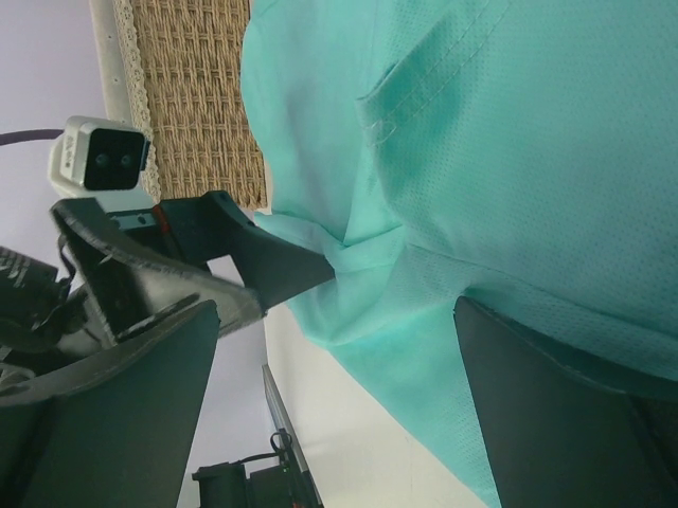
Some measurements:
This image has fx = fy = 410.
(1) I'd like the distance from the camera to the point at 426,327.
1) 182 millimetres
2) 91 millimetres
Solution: 1
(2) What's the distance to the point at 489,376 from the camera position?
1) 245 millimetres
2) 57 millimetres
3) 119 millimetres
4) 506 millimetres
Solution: 3
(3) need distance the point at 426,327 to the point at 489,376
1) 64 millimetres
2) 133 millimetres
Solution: 1
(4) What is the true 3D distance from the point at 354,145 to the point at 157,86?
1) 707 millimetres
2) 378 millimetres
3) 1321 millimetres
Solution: 2
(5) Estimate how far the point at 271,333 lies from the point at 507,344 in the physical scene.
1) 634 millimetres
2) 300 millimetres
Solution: 1
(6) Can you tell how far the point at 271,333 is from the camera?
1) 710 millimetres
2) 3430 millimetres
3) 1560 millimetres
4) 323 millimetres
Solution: 1
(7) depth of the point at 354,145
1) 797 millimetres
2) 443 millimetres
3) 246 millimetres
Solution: 3
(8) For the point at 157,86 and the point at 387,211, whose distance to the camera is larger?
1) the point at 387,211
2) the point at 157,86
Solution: 2
